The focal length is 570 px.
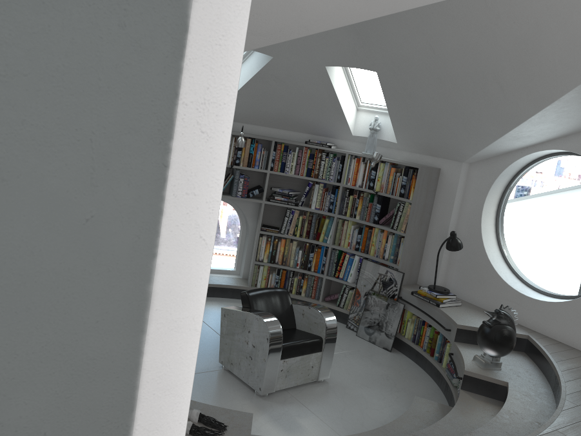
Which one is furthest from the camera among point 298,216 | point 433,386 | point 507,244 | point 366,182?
point 507,244

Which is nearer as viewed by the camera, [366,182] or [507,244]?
[366,182]

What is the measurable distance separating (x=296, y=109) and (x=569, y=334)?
371 cm

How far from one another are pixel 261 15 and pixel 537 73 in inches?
98.2

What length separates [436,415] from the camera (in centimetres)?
471

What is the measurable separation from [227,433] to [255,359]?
1576mm

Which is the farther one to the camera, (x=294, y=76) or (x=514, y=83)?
(x=294, y=76)

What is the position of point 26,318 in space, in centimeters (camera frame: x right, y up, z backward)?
(-59, -23, -128)

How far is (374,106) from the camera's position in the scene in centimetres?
675

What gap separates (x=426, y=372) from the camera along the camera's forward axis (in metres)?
5.97

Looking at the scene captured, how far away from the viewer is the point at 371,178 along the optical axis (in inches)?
264

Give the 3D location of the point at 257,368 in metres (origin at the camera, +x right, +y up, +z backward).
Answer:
(-0.28, -1.27, -4.86)

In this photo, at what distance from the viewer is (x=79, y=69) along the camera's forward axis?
48.0 inches

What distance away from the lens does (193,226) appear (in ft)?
4.84

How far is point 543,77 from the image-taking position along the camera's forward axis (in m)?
4.25

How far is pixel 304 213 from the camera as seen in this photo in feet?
23.2

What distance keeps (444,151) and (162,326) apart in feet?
17.3

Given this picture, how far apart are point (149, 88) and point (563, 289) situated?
2440 cm

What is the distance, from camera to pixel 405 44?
4956mm

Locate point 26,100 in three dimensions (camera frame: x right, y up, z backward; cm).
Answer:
(-55, 24, -117)

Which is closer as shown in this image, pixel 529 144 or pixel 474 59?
pixel 474 59

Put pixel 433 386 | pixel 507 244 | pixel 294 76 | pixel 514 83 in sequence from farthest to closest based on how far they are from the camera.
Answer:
pixel 507 244, pixel 294 76, pixel 433 386, pixel 514 83

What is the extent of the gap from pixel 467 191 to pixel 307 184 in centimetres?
197
